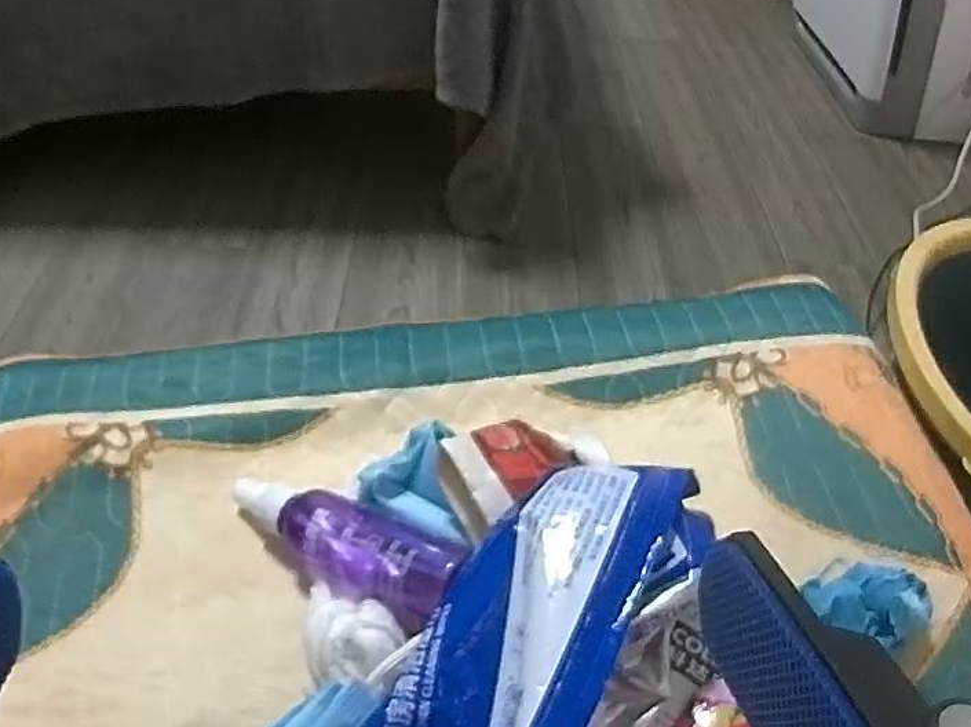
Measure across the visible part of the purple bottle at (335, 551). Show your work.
Physical span ≈ 3.6 cm
Edge pixels: (320, 580), (360, 504)
Span in the image = √((360 − 320)² + (580 − 504)²) = 86 px
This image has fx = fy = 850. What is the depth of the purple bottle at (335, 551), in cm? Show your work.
Distance from the camera = focal length × physical span ÷ span in the image = 850 × 3.6 ÷ 86 = 35.6 cm
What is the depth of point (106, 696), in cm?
31.8
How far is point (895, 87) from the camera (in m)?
1.001
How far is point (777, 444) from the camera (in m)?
0.381
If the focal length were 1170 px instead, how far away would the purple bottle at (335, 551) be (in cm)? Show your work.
Distance from the camera = focal length × physical span ÷ span in the image = 1170 × 3.6 ÷ 86 = 49.0 cm
